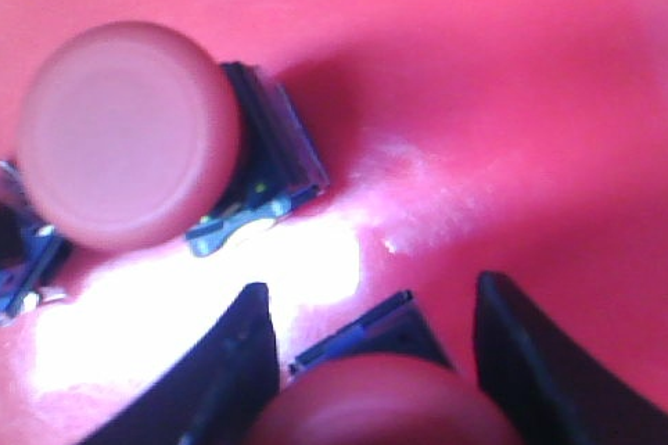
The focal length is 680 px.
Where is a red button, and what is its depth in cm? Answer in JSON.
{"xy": [374, 426], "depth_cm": 8.1}
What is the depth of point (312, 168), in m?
0.162
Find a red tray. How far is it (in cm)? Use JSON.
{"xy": [555, 36], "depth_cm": 17.7}
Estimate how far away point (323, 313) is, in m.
0.179
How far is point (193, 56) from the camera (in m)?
0.110
